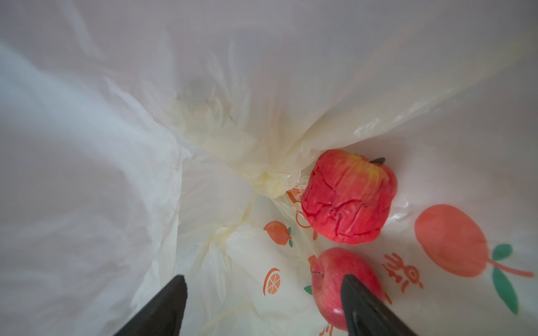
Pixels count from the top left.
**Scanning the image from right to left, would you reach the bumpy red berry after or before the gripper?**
before

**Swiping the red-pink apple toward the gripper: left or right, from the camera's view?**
left

